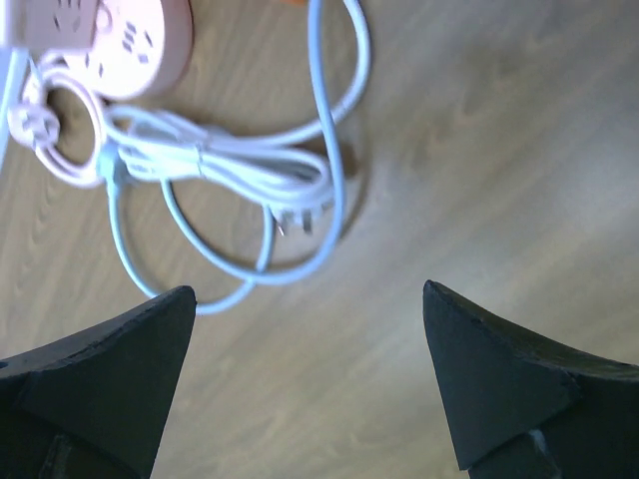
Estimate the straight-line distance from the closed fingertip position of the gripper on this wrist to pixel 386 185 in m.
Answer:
0.140

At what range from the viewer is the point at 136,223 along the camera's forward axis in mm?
358

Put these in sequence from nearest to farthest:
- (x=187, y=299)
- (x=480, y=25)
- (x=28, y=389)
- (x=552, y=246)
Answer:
1. (x=28, y=389)
2. (x=187, y=299)
3. (x=480, y=25)
4. (x=552, y=246)

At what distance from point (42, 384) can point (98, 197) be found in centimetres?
34.0

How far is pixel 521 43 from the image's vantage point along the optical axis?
0.698 ft

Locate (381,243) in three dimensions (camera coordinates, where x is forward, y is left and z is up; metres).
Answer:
(0.283, -0.043, -0.001)

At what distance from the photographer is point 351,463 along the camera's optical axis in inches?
14.81

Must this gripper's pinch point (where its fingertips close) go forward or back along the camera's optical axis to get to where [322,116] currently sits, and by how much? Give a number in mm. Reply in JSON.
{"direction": "forward", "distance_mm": 76}

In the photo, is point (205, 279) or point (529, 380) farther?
point (205, 279)

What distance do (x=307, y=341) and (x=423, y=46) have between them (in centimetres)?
24.0

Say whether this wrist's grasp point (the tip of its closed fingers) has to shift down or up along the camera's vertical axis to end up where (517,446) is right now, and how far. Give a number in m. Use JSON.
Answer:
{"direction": "down", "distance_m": 0.021}

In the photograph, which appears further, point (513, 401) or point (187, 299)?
point (187, 299)

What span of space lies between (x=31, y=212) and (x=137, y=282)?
14.5 centimetres

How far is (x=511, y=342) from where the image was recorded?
0.087 metres

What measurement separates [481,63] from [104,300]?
408 millimetres

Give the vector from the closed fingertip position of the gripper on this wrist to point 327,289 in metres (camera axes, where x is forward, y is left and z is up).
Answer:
(0.164, -0.010, -0.018)

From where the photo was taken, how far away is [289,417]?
0.382m

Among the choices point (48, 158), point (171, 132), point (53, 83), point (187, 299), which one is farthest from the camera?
point (48, 158)

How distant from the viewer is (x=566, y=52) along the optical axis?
20.7 cm

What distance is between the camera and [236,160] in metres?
0.260

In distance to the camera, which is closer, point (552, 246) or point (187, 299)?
point (187, 299)

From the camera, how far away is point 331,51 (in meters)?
0.247

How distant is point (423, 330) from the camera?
297mm

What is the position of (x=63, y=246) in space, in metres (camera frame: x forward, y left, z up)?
(0.406, 0.268, -0.005)

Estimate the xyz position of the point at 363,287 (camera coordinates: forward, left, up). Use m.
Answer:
(0.301, -0.032, -0.034)

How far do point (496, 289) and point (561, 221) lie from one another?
60mm

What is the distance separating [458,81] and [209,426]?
1.353 ft
